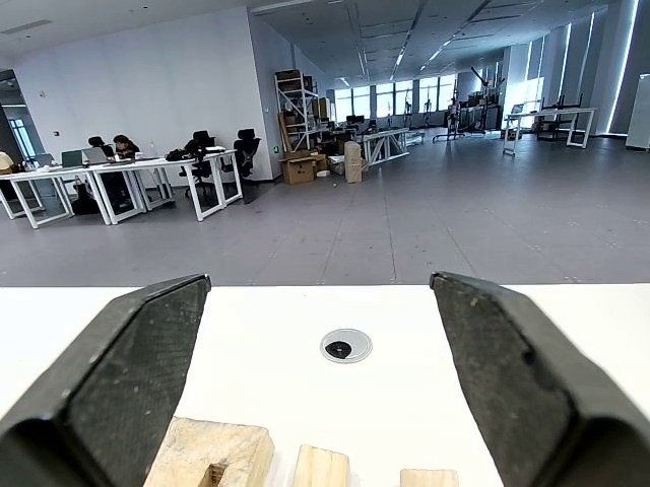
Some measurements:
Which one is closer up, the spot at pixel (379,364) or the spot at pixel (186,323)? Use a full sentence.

In the comparison between the spot at pixel (379,364) and the spot at pixel (186,323), the closer to the camera is the spot at pixel (186,323).

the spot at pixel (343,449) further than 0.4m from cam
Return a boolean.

false

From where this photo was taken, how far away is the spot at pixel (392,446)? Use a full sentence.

Measured from the camera, the spot at pixel (392,446) is 0.243m away.

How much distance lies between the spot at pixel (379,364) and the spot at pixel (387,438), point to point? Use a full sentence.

The real-world distance between the spot at pixel (379,364) and the spot at pixel (387,438) is approximately 0.082m.

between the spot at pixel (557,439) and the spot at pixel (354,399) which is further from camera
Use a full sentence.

Comparing how far the spot at pixel (557,439) and the spot at pixel (354,399) are from the camera, the farther is the spot at pixel (354,399).

